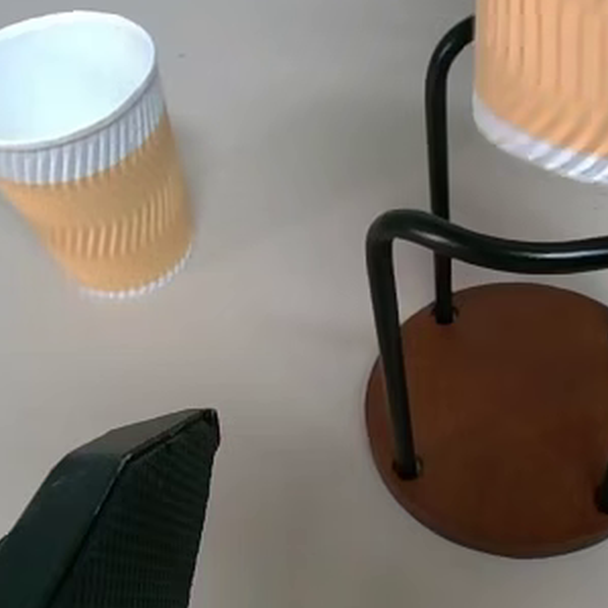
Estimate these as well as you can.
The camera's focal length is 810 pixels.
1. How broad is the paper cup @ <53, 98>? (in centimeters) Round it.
6 centimetres
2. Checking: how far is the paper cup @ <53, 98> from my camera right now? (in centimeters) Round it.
29 centimetres
